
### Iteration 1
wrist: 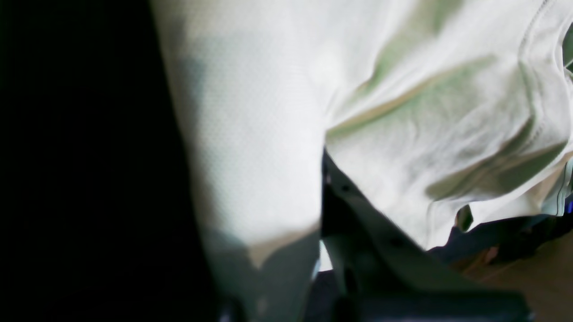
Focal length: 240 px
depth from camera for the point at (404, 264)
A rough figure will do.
Roughly 55mm.
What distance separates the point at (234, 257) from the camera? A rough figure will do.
Roughly 65mm.
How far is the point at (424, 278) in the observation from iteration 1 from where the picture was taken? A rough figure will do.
Roughly 51mm.

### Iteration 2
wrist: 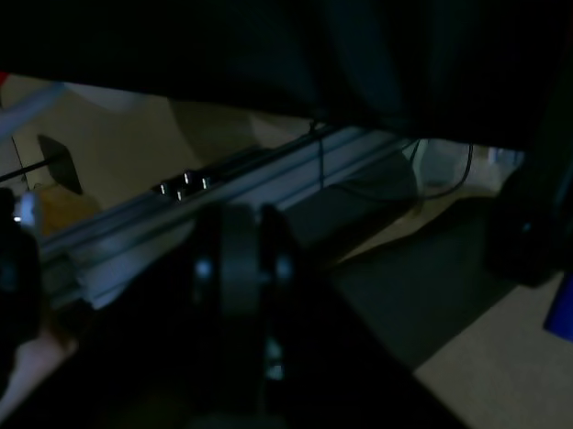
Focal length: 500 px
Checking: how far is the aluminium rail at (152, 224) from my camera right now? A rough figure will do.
Roughly 452mm.
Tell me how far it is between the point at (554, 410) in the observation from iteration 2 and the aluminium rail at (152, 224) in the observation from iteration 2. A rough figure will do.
Roughly 1019mm.
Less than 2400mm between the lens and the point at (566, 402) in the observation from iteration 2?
Yes.
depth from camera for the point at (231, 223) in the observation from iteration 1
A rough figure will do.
Roughly 64mm.
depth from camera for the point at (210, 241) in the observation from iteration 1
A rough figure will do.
Roughly 66mm.
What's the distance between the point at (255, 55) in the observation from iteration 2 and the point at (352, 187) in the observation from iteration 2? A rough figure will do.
Roughly 406mm.
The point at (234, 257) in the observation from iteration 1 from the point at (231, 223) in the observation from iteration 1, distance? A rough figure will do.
Roughly 9mm.
